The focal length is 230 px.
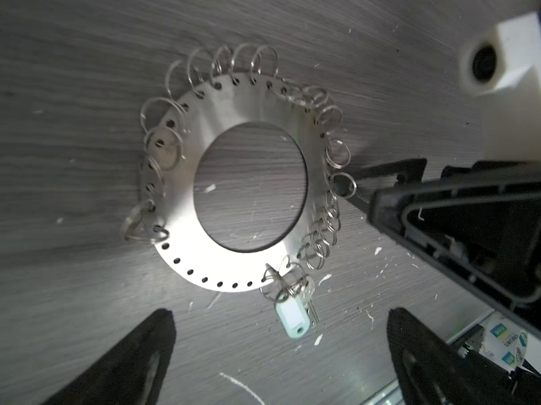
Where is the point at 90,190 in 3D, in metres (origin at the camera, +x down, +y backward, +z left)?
(-0.006, -0.116, 0.090)

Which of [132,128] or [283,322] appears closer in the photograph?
[132,128]

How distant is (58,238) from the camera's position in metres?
0.114

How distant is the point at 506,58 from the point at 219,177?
0.567 feet

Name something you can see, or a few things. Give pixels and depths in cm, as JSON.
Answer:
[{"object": "white oval tag", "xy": [292, 317], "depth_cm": 19.3}]

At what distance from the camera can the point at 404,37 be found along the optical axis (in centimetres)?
20.1

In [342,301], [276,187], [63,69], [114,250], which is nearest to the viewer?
[63,69]

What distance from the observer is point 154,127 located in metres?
0.123

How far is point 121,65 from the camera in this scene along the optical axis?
0.111 metres

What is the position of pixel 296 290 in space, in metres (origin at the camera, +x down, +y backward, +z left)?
(0.070, -0.195, -0.023)

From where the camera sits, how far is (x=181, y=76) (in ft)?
0.405

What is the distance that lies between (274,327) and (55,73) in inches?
7.97

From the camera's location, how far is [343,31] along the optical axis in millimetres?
167

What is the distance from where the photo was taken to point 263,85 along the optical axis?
5.76 inches

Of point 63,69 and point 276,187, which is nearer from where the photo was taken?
point 63,69

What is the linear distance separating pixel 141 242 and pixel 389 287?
0.266m

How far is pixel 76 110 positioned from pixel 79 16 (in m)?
0.038

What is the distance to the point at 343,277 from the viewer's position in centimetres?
22.4
